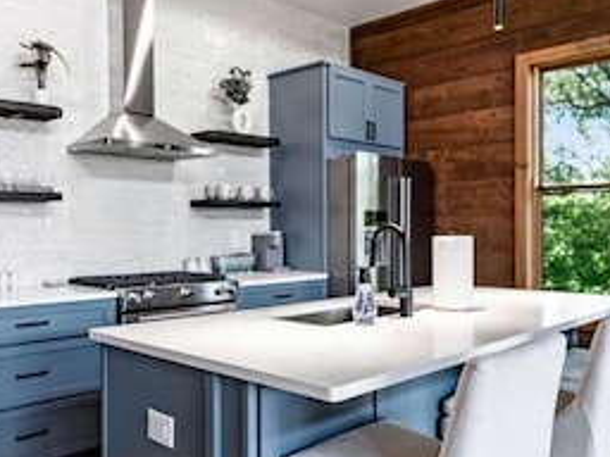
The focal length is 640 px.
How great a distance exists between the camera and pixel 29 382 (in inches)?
119

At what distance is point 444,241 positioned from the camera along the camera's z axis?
8.27 feet

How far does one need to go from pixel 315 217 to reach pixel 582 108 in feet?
6.58

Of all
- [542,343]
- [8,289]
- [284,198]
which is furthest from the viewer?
[284,198]

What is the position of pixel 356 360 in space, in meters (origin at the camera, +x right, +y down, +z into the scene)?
(0.13, 0.32, 1.55)

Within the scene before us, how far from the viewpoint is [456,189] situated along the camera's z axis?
4.96 metres

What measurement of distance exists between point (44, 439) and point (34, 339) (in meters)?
0.49

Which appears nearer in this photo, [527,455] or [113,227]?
[527,455]

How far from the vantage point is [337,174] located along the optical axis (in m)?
4.59

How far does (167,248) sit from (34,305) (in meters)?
1.40

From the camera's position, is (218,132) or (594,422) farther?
(218,132)

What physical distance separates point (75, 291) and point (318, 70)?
7.73 feet

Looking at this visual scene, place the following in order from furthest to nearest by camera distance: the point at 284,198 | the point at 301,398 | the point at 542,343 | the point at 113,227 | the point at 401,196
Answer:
the point at 284,198 > the point at 113,227 > the point at 401,196 > the point at 301,398 > the point at 542,343

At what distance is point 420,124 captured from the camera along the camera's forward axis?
520 centimetres

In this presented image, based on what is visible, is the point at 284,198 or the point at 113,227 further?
the point at 284,198

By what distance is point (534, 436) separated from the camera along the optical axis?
4.77 ft

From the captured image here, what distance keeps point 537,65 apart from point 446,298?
2.63 metres

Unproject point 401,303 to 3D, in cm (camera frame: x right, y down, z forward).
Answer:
(35, 27, 230)

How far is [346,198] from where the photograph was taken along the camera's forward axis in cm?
457

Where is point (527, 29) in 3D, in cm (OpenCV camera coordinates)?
(159, -141, 448)

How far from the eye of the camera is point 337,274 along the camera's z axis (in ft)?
15.2

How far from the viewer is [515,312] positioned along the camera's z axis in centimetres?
237

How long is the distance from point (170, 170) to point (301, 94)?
1139 mm
